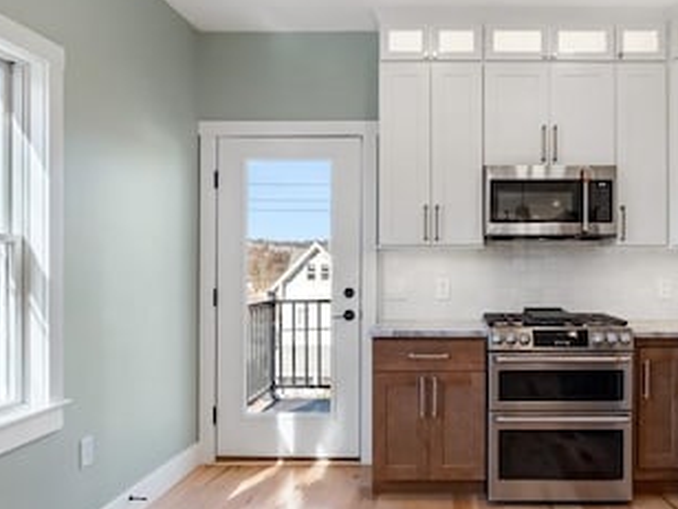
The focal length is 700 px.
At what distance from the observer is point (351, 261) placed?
4.41 metres

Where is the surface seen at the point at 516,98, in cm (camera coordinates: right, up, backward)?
(103, 90, -394)

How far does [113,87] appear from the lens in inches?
139

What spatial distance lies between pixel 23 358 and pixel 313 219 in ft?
6.51

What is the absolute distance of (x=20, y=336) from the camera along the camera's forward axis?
292 cm

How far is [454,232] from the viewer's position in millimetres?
4011

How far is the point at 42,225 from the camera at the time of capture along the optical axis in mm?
2943

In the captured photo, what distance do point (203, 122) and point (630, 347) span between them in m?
2.92

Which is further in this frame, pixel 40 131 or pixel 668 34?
pixel 668 34

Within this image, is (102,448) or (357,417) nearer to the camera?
(102,448)

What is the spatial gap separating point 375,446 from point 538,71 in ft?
7.52

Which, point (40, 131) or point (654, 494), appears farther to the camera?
point (654, 494)

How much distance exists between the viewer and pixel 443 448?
367cm

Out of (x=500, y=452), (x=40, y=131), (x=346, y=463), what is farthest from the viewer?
(x=346, y=463)

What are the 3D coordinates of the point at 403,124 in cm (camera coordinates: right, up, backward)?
(39, 75, -403)

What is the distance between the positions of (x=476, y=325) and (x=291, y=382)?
1284mm

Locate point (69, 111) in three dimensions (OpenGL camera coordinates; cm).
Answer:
(-109, 59, -313)

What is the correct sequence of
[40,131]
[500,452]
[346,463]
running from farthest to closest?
[346,463] → [500,452] → [40,131]

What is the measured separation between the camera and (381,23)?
4045 mm

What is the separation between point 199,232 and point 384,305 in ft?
4.08

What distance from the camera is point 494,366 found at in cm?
357

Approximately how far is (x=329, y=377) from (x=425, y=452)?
980 millimetres

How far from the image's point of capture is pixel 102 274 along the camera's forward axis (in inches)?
133
